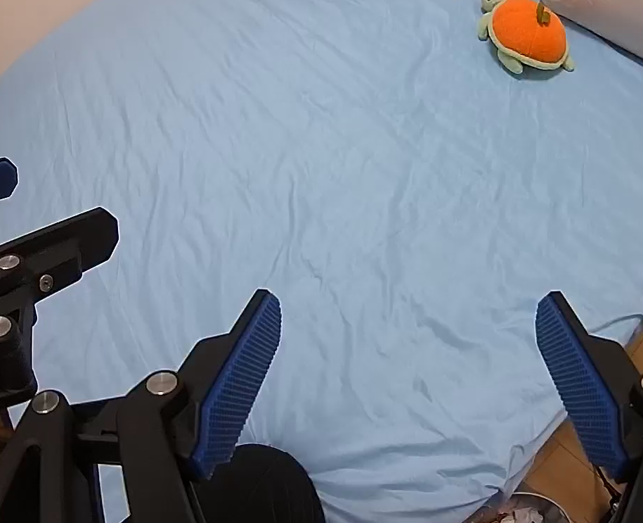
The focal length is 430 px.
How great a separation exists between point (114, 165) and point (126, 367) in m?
0.402

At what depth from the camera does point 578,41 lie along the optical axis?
710 millimetres

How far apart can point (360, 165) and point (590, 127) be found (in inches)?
16.44

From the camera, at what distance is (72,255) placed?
0.115 m

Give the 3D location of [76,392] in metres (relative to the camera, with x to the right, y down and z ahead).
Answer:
(-0.415, 0.231, 0.621)

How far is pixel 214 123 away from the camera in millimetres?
782

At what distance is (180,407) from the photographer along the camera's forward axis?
0.293ft

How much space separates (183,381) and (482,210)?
0.591 meters

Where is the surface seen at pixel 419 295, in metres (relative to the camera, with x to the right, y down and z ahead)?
(0.131, 0.048, 0.579)

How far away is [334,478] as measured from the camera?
510mm

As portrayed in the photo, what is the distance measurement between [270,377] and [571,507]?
799 millimetres

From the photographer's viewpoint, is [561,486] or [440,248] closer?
[440,248]

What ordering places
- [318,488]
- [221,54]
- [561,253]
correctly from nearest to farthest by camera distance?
[318,488], [561,253], [221,54]

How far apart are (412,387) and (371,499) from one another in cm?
15.9

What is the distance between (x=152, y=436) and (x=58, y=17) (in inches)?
66.27

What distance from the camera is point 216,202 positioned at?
2.312 ft

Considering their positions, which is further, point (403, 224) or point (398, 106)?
point (398, 106)

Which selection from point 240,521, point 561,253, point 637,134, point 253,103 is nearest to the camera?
point 240,521

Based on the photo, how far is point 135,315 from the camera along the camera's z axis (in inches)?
25.73

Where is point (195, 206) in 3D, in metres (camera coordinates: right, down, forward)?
(-0.215, -0.085, 0.711)

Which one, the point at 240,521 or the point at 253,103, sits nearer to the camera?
the point at 240,521

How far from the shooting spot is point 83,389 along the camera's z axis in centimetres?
62.1

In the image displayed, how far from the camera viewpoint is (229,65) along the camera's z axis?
33.50 inches
